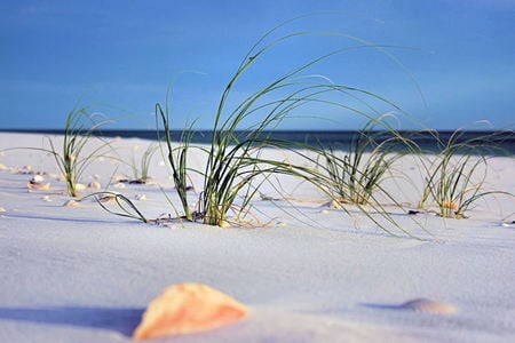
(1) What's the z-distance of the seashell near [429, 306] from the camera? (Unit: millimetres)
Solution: 512 millimetres
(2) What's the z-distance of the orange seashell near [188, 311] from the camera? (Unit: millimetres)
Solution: 460 millimetres
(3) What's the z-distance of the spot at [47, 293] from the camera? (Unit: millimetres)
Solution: 529 millimetres
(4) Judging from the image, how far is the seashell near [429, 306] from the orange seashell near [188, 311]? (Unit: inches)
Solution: 5.8 inches
